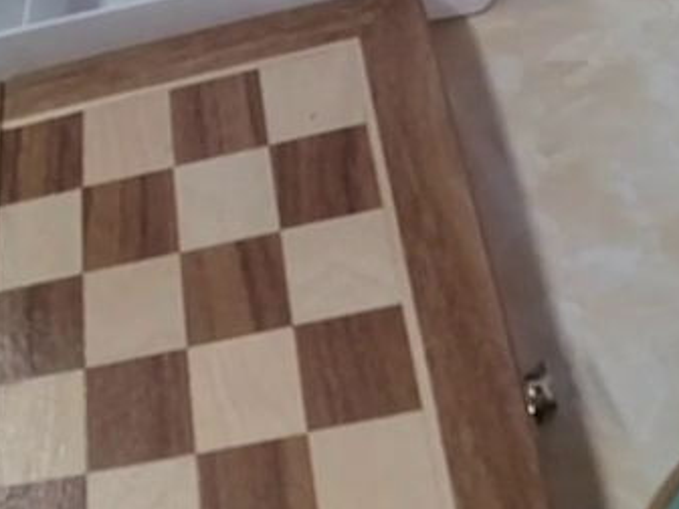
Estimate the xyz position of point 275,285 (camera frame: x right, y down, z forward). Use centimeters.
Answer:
(-1.7, 0.9, 28.2)

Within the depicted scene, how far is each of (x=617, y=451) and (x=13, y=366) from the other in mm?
168

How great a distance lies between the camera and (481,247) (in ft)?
0.909

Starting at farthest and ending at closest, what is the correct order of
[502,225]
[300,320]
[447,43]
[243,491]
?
1. [447,43]
2. [502,225]
3. [300,320]
4. [243,491]

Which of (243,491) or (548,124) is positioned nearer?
(243,491)

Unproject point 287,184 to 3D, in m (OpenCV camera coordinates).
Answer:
(-0.015, -0.020, 0.298)

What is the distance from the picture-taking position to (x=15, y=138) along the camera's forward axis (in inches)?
12.85

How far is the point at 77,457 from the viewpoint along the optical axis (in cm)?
26.6

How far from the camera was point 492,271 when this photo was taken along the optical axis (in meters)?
0.275

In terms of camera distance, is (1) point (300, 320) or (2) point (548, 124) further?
(2) point (548, 124)

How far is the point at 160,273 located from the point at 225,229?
0.022 metres

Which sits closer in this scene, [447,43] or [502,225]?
[502,225]

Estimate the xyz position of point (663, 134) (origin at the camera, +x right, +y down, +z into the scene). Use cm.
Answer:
(10.1, -3.7, 31.3)

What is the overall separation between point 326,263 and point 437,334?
0.038m

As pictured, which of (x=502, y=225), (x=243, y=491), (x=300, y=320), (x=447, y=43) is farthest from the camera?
(x=447, y=43)

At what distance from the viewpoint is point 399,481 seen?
24.9cm

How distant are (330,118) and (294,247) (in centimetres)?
4.5

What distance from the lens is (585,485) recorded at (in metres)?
0.265

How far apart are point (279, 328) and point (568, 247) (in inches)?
3.52

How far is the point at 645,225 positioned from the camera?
0.980ft

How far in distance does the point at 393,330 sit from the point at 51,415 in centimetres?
9.6

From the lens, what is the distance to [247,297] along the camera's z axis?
28.2 cm

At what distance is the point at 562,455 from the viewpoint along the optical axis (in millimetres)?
270
